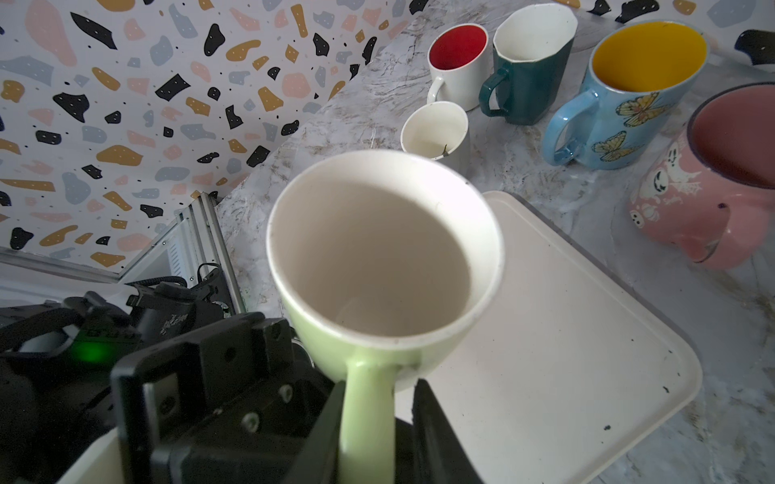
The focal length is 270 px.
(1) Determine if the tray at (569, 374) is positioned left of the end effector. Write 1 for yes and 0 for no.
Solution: 0
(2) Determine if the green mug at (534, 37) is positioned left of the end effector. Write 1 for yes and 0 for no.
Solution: 0
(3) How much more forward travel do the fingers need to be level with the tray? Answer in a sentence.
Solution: I'd say 12.6 cm.
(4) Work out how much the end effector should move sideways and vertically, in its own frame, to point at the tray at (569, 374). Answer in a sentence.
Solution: The in-plane displacement from the gripper axis to the tray at (569, 374) amounts to 19.5 cm to the right and 15.3 cm down.
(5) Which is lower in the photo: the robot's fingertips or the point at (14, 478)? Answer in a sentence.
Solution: The point at (14, 478) is lower in the photo.
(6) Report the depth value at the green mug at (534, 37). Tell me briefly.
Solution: 33.3 cm from the camera.
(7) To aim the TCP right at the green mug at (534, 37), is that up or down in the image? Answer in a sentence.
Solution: It has to go up to point at the green mug at (534, 37).
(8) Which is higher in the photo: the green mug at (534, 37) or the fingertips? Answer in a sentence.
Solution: In the photo, the green mug at (534, 37) appears higher than the fingertips.
